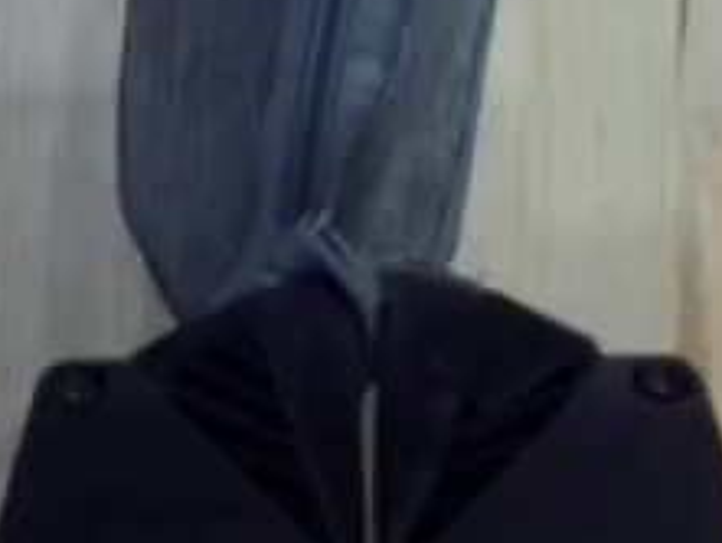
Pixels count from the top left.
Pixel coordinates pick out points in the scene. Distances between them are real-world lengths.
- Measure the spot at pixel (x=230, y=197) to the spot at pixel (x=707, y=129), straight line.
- 14.9cm
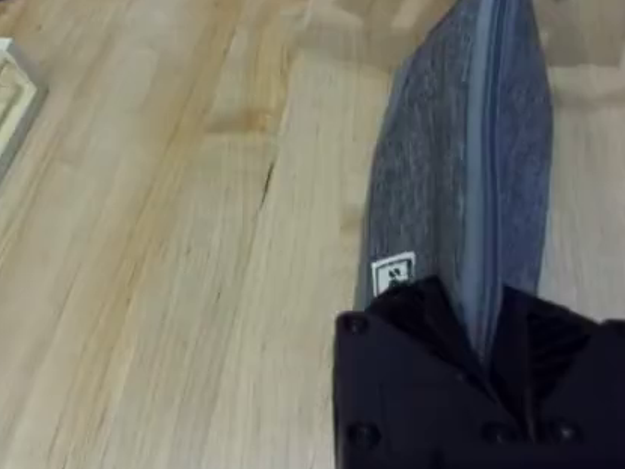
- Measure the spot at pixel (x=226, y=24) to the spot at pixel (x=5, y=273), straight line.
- 21.2cm
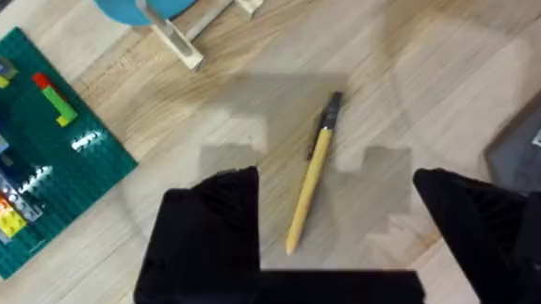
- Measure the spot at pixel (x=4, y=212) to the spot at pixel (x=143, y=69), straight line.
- 15.0cm
